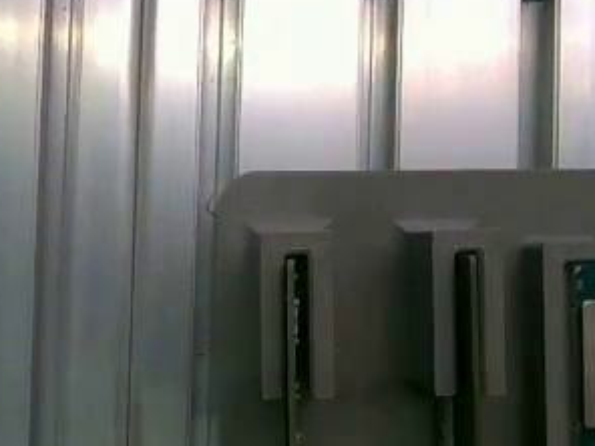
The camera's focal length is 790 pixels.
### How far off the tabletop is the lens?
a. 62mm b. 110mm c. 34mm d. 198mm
d

